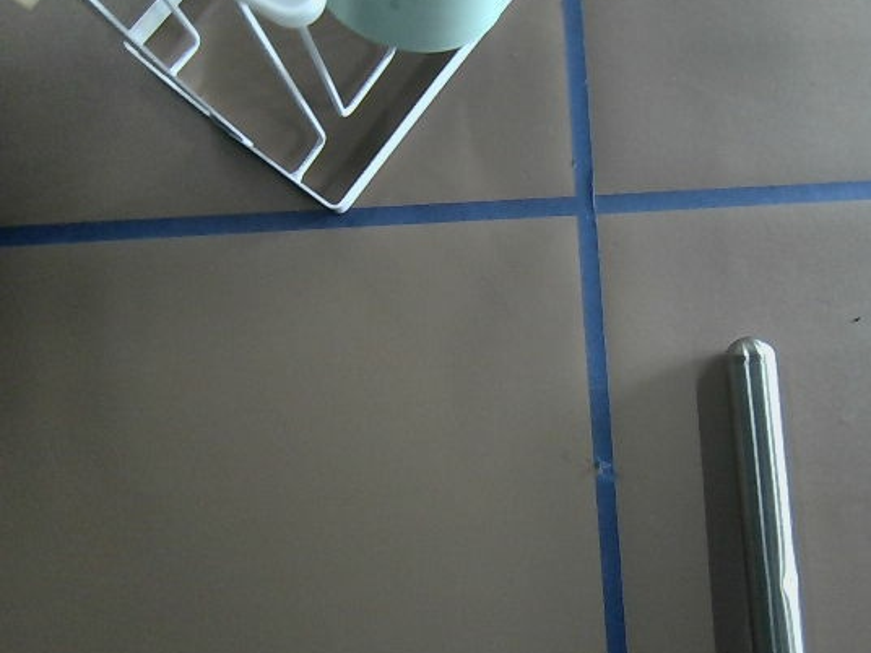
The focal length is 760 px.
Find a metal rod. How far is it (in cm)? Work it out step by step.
Pixel: (764, 523)
Opposite edges: (745, 529), (792, 525)
Span in the image = √((792 - 745)² + (529 - 525)²) = 47 px
True span ≈ 2.3 cm
Distance = focal length · true span / span in the image = 760 · 2.3 / 47 = 37.2 cm
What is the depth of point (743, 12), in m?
0.392
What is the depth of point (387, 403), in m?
0.375
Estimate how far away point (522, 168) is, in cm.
38.3
